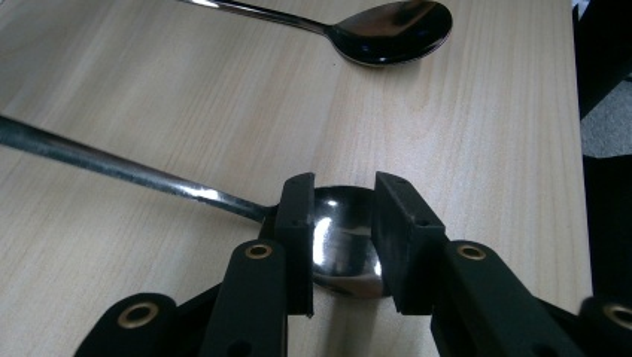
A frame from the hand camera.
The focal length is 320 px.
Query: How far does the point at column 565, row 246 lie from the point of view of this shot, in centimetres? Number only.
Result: 11.5
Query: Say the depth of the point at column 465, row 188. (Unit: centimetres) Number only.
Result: 12.2
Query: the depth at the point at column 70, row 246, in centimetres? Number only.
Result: 10.8
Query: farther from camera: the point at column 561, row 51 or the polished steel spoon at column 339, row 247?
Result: point at column 561, row 51
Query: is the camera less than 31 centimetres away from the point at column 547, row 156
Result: Yes.
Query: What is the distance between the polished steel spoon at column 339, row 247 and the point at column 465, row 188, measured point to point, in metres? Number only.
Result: 0.060
